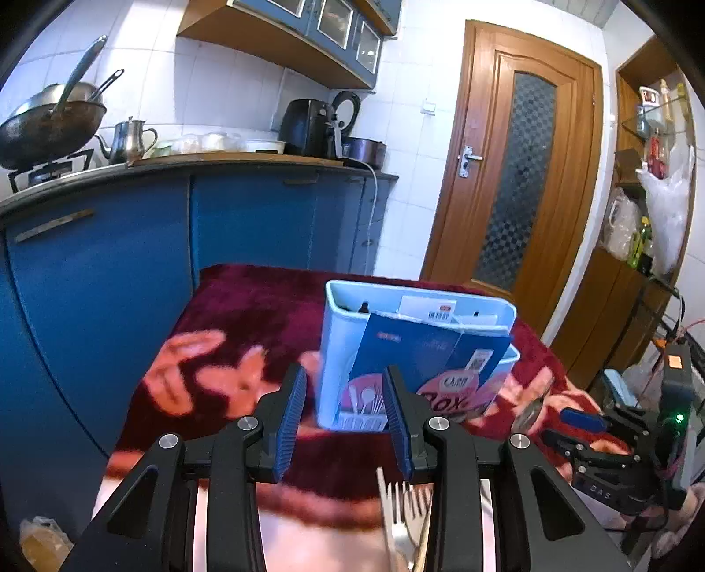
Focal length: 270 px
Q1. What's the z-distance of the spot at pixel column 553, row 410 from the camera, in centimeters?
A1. 24.8 centimeters

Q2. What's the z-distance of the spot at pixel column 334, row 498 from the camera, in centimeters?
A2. 15.6 centimeters

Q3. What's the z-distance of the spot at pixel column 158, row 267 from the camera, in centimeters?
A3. 43.2 centimeters

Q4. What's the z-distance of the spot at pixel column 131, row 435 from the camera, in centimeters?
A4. 15.5 centimeters

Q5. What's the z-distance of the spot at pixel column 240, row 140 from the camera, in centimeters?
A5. 80.5 centimeters

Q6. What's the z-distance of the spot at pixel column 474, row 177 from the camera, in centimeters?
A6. 121.8 centimeters

